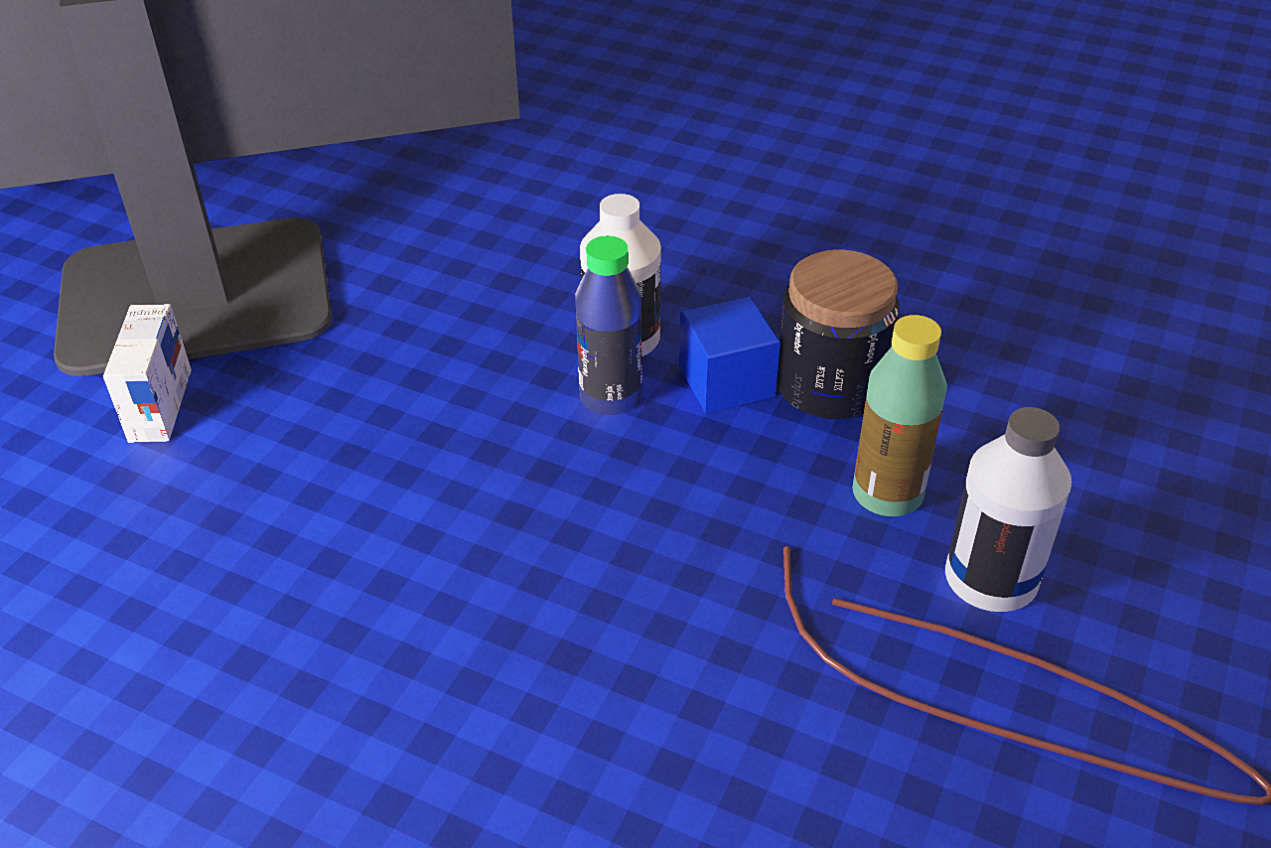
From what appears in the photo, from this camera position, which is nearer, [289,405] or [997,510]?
[997,510]

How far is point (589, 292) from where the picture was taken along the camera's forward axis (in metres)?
0.95

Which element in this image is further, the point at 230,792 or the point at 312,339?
the point at 312,339

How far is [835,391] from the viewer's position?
0.98 m

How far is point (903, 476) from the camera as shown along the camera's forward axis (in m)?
0.91

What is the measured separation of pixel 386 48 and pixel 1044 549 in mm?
606

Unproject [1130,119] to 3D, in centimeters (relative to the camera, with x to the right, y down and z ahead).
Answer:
(49.5, -30.4, 132.3)

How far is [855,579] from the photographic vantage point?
2.943ft

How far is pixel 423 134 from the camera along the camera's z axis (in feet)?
4.30

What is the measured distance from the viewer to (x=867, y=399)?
894mm

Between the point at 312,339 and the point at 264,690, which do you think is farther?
the point at 312,339

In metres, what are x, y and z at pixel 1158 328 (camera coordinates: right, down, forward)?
(0.430, -0.079, 1.087)

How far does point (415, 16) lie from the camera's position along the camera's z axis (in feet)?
3.29

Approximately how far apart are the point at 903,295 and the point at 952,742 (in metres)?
0.44

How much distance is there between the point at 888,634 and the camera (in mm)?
864

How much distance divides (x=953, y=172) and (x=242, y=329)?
66.7 centimetres

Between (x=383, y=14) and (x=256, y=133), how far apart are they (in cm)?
14.0
